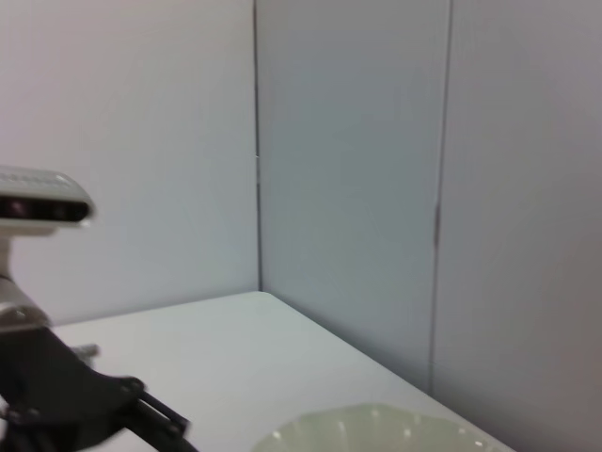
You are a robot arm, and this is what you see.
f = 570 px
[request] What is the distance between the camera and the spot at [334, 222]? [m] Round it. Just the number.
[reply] 0.80
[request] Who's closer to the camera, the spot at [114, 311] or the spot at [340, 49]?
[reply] spot at [340, 49]
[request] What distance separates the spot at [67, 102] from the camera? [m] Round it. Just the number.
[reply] 0.78
